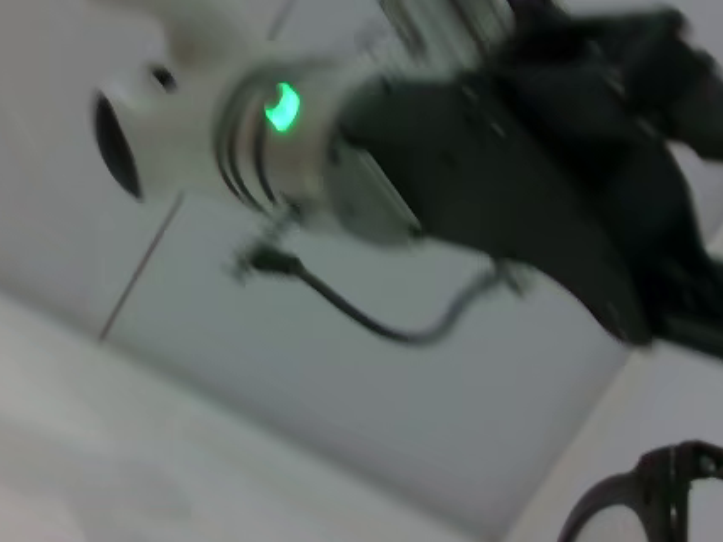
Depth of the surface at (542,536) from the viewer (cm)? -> 82.2 centimeters.
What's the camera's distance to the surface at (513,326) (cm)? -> 80.9 centimeters.
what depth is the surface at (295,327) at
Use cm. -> 77.6 centimeters.
